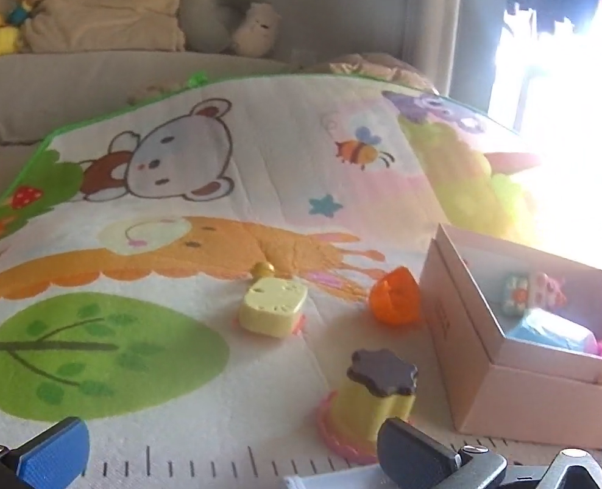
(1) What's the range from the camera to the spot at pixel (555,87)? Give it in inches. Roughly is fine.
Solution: Approx. 83 inches
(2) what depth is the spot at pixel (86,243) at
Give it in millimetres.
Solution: Approx. 394 millimetres
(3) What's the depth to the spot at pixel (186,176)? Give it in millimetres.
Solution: Approx. 662 millimetres
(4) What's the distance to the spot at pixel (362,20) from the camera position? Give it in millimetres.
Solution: Approx. 1279 millimetres
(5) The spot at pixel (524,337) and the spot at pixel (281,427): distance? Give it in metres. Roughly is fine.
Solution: Approx. 0.18 metres
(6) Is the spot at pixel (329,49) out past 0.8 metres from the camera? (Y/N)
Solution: Y
